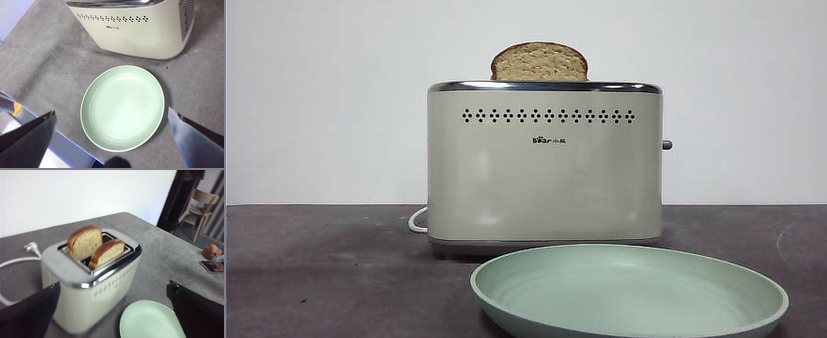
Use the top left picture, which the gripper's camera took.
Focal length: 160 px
(1) How far back from the lens is point (112, 50)?
A. 449 mm
B. 301 mm
Solution: A
(2) How far back from the lens is the plate near (122, 107)?
A. 386 mm
B. 179 mm
Solution: A
(3) How far back from the lens is point (124, 28)?
A. 328 mm
B. 158 mm
Solution: A
(4) How far back from the lens is point (61, 102)?
A. 474 mm
B. 985 mm
Solution: A
(5) How far back from the lens is point (24, 107)?
A. 528 mm
B. 278 mm
Solution: A
(6) How far back from the lens is point (42, 62)?
A. 280 mm
B. 594 mm
C. 132 mm
Solution: B
